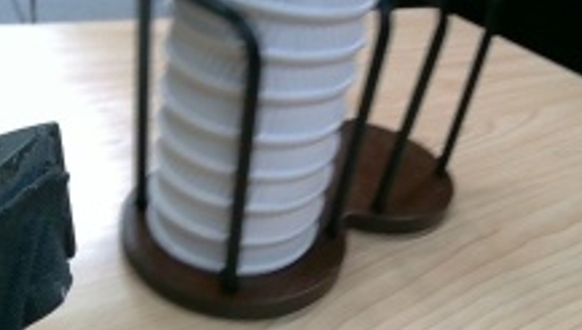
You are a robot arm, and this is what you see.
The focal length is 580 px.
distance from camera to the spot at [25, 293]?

3.0 inches

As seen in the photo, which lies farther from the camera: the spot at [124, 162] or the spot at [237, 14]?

The spot at [124, 162]

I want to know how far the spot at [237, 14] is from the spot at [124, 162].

6.5 inches

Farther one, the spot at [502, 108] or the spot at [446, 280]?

The spot at [502, 108]

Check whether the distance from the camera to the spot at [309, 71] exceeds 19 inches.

No

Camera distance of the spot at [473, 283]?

11.4 inches

